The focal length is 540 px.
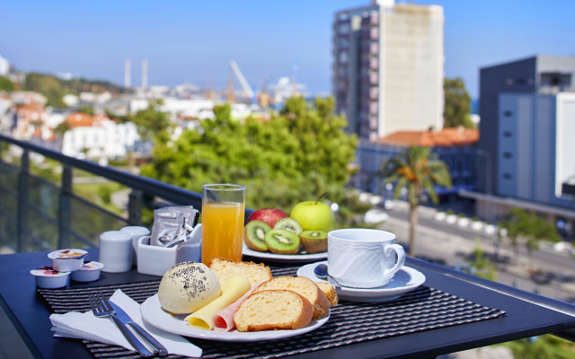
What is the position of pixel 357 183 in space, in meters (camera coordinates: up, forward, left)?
(-0.34, 44.69, -5.80)

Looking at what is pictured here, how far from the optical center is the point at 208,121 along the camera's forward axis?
998 inches

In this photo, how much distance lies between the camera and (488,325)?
0.89 metres

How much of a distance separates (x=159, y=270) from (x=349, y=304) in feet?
1.56

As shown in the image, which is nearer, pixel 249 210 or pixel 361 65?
pixel 249 210

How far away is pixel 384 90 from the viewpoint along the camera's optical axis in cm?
4378

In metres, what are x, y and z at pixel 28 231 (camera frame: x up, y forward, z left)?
(-0.37, 3.84, 1.85)

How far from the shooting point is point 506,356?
19.6 metres

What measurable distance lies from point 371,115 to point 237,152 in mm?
22453

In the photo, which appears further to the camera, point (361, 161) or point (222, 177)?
point (361, 161)

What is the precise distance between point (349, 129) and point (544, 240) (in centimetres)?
2380

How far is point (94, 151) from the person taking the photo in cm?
6203

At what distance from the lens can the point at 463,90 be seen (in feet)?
184

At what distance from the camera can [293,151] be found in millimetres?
26391

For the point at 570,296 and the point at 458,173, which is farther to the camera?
the point at 458,173

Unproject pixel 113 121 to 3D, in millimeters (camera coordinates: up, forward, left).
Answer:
(7418, 68688, 22255)

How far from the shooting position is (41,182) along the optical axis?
11.3ft

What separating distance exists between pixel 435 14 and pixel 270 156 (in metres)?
26.1

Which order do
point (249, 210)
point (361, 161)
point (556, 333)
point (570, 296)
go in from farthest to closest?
point (361, 161) > point (570, 296) > point (249, 210) > point (556, 333)

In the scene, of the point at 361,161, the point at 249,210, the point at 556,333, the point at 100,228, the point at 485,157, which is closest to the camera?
the point at 556,333

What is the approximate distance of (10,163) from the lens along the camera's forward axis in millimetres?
4137

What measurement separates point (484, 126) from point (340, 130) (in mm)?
10975

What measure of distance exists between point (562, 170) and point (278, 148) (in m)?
16.0
